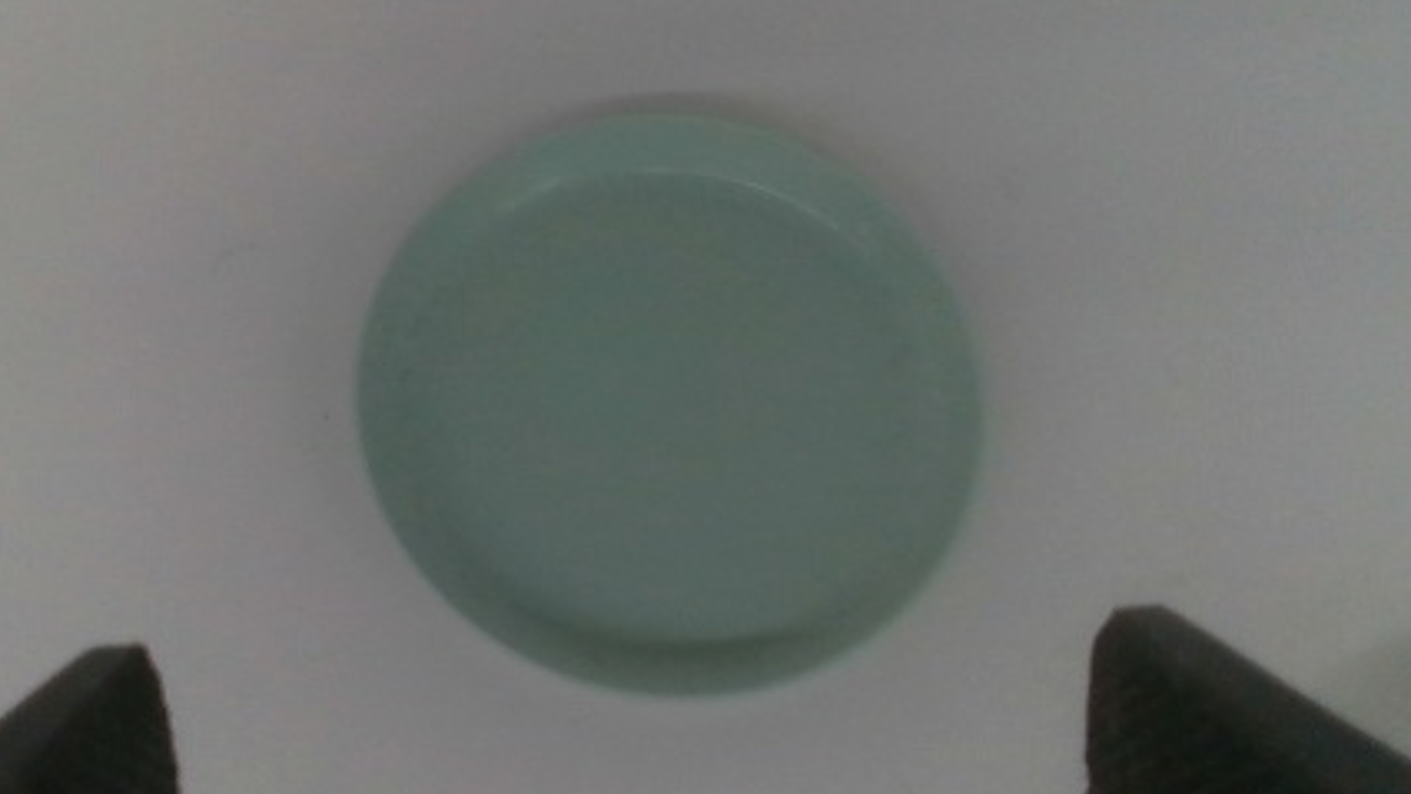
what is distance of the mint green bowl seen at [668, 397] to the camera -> 0.457 meters
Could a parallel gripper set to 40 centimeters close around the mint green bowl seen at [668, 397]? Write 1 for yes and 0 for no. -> 1
